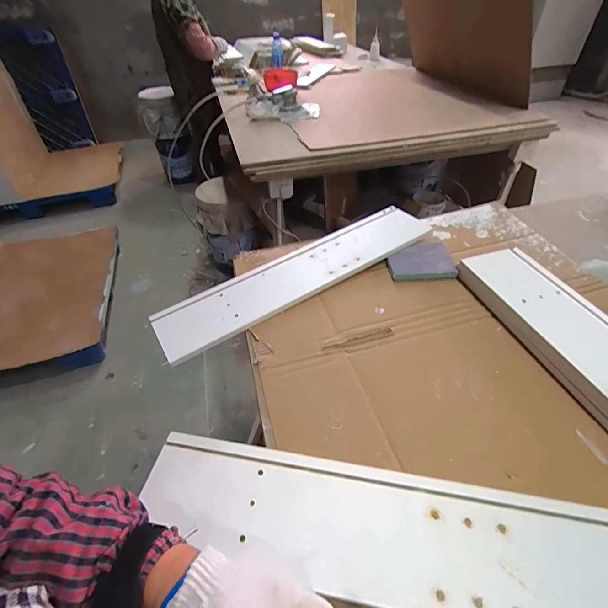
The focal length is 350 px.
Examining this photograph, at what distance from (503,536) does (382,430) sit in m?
0.154

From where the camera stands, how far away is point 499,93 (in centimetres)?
172.5

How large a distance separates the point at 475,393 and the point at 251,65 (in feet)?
8.452

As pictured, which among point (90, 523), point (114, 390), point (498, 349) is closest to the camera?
point (90, 523)

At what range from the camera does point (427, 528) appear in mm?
347

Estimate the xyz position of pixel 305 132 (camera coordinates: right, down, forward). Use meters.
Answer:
(0.005, -0.701, 1.417)

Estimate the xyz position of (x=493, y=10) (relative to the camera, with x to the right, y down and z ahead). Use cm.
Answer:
(83.4, -129.0, 152.2)

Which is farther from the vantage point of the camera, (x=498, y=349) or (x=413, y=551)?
(x=498, y=349)

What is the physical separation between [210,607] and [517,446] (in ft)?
1.215

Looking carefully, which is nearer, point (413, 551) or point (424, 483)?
point (413, 551)

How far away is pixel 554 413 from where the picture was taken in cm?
44.7

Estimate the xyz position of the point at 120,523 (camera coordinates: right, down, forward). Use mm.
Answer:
(-146, 174, 275)

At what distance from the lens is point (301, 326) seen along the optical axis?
0.572 metres

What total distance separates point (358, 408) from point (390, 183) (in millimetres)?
1870

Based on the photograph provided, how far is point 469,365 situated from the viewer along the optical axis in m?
0.500

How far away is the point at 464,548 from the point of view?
33.4cm

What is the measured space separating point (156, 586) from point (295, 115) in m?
1.665

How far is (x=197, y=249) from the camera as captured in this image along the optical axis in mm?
2167

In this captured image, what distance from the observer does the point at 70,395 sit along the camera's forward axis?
1.418 meters

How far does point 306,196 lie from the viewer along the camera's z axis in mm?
1778

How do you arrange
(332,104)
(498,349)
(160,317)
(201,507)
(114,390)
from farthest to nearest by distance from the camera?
(332,104), (114,390), (160,317), (498,349), (201,507)

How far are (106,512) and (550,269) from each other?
2.538ft

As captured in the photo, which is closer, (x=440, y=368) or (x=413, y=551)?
(x=413, y=551)
